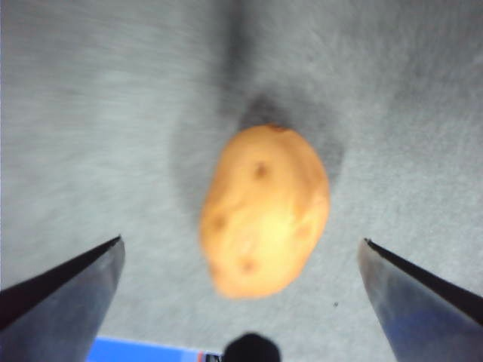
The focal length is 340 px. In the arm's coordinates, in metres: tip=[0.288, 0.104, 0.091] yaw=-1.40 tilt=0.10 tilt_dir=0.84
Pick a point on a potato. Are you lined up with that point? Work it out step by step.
Potato: pixel (266, 210)
Going straight down, the gripper lands at: (251, 216)
Gap right in the image ≈ 0.008 m
Gap up in the image ≈ 0.003 m
Image right, in the arm's axes = (cos(yaw), sin(yaw)) = (cos(-1.40), sin(-1.40)) = (0.170, -0.985)
Image up, in the arm's axes = (-sin(yaw), cos(yaw)) = (0.985, 0.170)
Move = gap right × image right + gap up × image up = 0.008 × (0.170, -0.985) + 0.003 × (0.985, 0.170) = (0.004, -0.007) m
New position = tip + move = (0.288, 0.104) + (0.004, -0.007) = (0.292, 0.097) m
Length of the move = √(0.004² + (-0.007)²) = 0.008 m
Lined up (within 0.02 m)? 0.008 < 0.02, so yes
